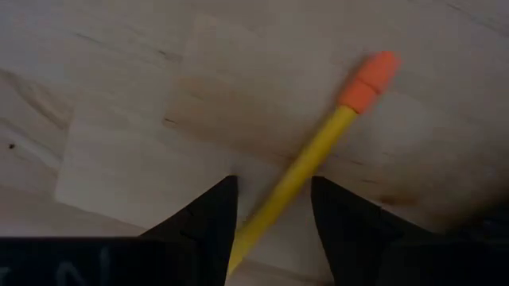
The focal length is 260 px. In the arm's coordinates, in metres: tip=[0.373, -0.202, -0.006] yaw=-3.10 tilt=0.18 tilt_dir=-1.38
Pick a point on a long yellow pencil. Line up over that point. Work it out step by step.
Long yellow pencil: pixel (306, 162)
Where the gripper would land: (279, 190)
Gap right in the image ≈ 0.012 m
Gap up in the image ≈ 0.013 m
Image right, in the arm's axes = (cos(yaw), sin(yaw)) = (cos(-3.10), sin(-3.10)) = (-0.999, -0.042)
Image up, in the arm's axes = (-sin(yaw), cos(yaw)) = (0.042, -0.999)
Move = gap right × image right + gap up × image up = 0.012 × (-0.999, -0.042) + 0.013 × (0.042, -0.999) = (-0.011, -0.013) m
Goal = tip + move = (0.373, -0.202) + (-0.011, -0.013) = (0.362, -0.215) m
Length of the move = √((-0.011)² + (-0.013)²) = 0.017 m
Lined up already (within 0.02 m)? 0.017 < 0.02, so yes
